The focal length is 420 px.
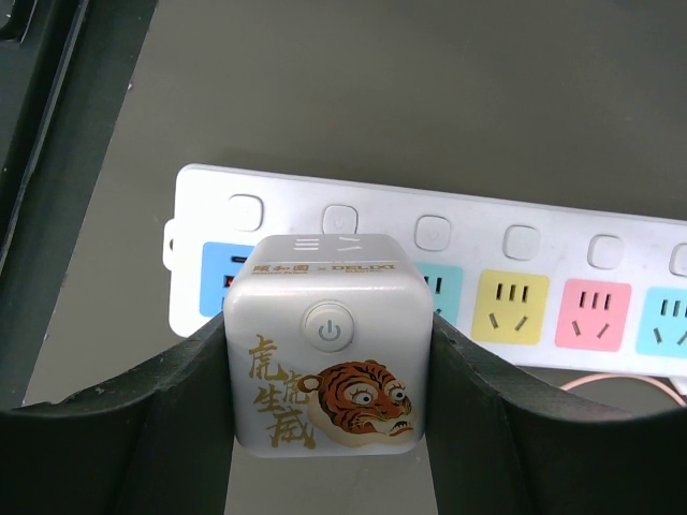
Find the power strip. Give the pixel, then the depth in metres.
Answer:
(558, 230), 0.193 metres

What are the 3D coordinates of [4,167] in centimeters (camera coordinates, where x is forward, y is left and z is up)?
(20.2, 16.5, 4.5)

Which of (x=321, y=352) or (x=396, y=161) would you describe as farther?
(x=396, y=161)

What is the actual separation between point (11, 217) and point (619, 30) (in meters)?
0.325

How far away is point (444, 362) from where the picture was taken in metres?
0.111

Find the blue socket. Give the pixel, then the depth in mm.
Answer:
[220, 274], 185 mm

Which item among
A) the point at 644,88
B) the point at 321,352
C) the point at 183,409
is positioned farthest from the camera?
the point at 644,88

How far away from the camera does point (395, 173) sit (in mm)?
214

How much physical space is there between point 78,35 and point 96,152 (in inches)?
2.23

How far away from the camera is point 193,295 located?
186 millimetres

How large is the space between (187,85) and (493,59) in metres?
0.152

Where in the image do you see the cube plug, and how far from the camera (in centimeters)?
(323,398), 11.4 centimeters

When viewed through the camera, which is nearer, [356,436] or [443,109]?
[356,436]

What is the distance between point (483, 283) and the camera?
194 mm

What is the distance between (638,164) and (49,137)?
0.306 m

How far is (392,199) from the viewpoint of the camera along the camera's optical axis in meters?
0.186

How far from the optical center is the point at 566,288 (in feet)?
0.647

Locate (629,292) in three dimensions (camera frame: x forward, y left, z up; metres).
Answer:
(0.200, -0.137, -0.015)

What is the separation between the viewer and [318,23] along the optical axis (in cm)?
20.2

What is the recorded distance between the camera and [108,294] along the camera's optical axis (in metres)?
0.215
